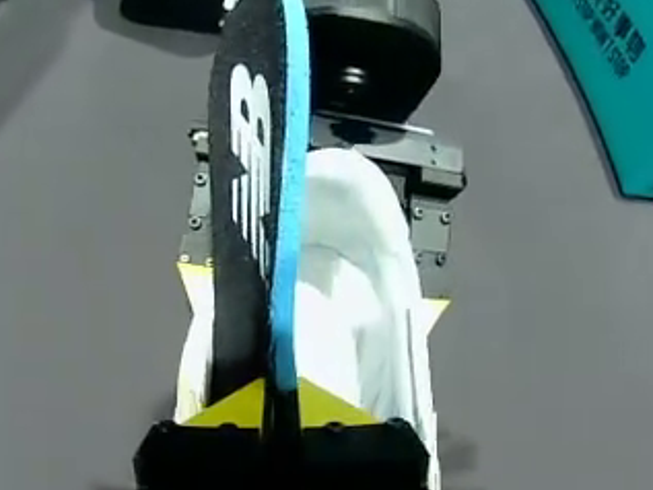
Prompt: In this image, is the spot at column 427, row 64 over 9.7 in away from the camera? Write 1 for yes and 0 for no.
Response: 0

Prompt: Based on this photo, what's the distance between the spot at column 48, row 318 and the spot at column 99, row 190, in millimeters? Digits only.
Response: 87

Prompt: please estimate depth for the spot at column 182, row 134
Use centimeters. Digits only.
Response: 26.9

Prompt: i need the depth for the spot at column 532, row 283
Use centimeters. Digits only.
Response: 25.4

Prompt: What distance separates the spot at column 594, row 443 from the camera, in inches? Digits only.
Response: 8.4

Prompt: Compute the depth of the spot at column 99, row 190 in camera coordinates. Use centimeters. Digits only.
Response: 24.6

